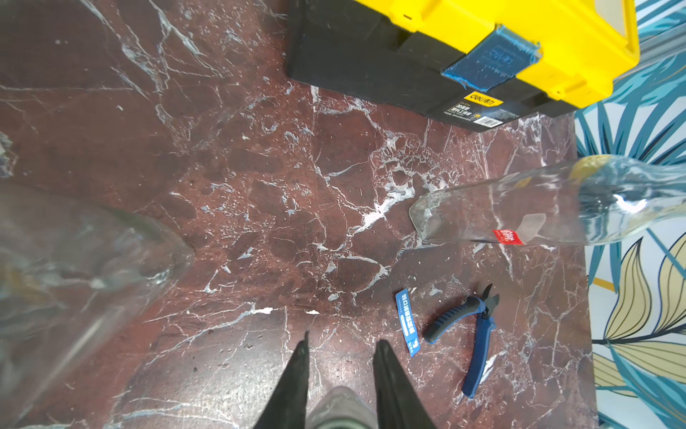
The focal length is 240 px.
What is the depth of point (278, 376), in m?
0.245
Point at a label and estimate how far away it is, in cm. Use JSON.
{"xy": [406, 316], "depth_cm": 31.8}
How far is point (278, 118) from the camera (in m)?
0.266
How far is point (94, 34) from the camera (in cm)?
20.4
